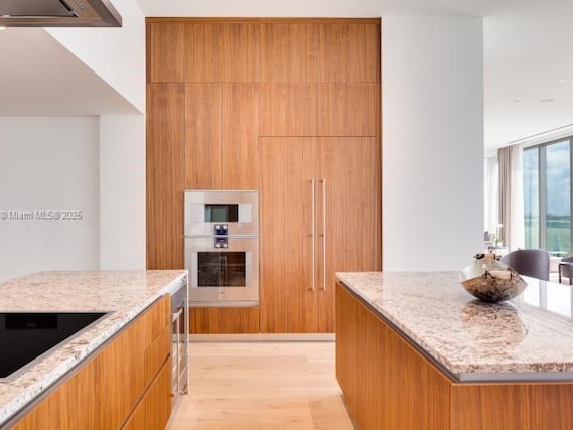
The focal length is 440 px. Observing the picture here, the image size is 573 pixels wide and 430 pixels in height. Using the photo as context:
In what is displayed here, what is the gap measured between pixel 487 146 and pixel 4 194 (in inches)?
403

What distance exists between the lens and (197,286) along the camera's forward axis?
13.7ft

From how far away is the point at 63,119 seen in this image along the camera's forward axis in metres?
4.44

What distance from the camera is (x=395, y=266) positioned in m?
4.14

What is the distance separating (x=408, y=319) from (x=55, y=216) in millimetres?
4035

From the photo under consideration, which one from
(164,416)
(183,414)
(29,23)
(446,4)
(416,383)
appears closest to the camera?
(416,383)

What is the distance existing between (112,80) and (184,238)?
5.07 feet

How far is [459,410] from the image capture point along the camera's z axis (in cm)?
115

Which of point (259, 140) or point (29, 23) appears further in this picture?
point (259, 140)

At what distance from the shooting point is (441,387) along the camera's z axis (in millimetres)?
1203

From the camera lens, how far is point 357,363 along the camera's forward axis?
7.40 feet

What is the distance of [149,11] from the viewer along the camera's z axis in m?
4.00

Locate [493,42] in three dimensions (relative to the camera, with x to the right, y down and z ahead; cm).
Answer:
(215, -179, 467)

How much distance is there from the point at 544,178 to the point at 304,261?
7893 millimetres

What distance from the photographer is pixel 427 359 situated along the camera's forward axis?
4.33 ft

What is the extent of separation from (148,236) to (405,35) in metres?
3.05

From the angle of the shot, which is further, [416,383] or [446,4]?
[446,4]

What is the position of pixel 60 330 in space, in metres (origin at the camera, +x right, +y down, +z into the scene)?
(-0.73, 0.37, 1.41)

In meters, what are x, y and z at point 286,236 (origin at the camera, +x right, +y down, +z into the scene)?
(0.00, 0.20, 4.17)

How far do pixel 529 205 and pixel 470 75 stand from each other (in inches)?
293

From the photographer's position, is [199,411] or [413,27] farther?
[413,27]

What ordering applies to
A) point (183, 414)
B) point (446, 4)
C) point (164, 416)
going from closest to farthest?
point (164, 416) → point (183, 414) → point (446, 4)

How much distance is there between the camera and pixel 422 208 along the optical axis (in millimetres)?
4154
